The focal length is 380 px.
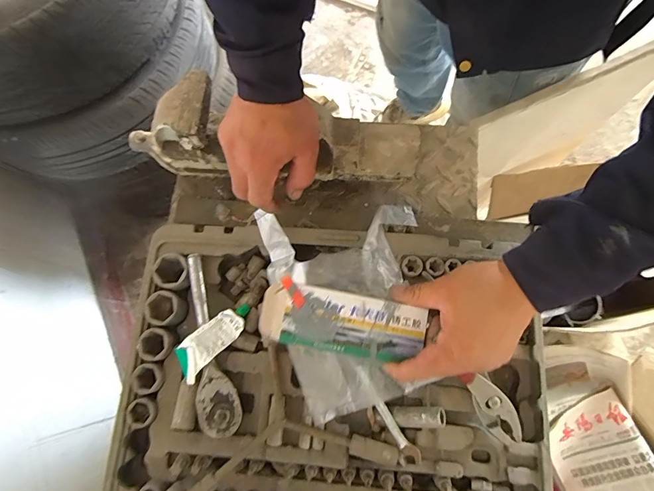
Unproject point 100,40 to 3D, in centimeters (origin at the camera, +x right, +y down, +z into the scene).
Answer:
(-36.9, -33.4, 62.4)

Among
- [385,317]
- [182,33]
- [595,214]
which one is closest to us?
[595,214]

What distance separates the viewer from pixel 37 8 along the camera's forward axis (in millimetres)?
553

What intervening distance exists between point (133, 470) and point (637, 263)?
54.9cm

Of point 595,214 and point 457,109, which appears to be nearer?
point 595,214

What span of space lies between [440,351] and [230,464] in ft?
0.805

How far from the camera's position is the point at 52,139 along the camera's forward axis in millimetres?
731

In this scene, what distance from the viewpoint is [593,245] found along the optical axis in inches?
12.26

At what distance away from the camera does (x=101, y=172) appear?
2.751ft

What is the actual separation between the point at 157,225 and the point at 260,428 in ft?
3.518

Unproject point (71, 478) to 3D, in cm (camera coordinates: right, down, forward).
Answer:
(-49.1, 44.9, 73.9)

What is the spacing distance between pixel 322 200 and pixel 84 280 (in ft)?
2.954

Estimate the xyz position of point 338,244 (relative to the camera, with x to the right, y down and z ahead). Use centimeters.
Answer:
(1.4, -0.1, 45.8)

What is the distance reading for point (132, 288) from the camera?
1243 millimetres

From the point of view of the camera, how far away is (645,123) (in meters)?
0.328

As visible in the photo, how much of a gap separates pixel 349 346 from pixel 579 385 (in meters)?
0.708

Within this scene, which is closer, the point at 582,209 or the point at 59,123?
the point at 582,209

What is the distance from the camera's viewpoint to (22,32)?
560 mm

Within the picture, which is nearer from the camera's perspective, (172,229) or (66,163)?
(172,229)

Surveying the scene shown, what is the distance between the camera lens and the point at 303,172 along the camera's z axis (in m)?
0.390

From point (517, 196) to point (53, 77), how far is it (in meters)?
0.960

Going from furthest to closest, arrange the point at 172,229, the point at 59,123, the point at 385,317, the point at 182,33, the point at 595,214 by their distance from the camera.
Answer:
the point at 182,33
the point at 59,123
the point at 172,229
the point at 385,317
the point at 595,214

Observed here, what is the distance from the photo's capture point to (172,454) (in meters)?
0.421
